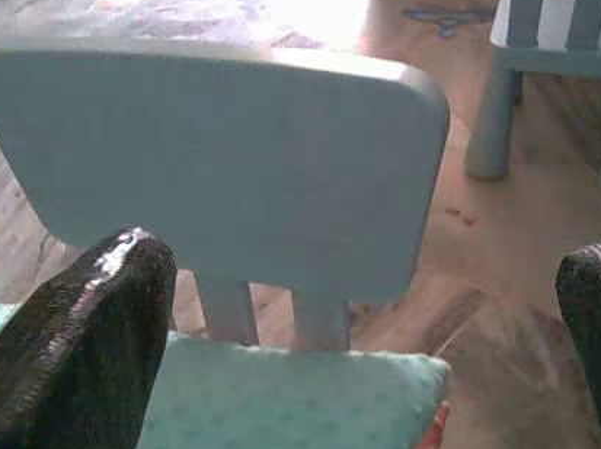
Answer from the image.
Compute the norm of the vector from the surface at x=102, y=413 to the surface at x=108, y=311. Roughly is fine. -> About 12 mm.
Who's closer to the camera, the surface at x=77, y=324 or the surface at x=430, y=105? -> the surface at x=77, y=324
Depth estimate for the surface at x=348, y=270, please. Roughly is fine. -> It's roughly 446 mm from the lens.
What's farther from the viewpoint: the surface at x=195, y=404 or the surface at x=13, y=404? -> It would be the surface at x=195, y=404.
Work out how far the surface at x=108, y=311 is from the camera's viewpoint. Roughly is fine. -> About 75 mm from the camera.
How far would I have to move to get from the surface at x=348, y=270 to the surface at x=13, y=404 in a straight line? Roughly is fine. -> I'd say 390 mm.
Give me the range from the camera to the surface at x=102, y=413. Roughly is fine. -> Estimated at 74 mm.
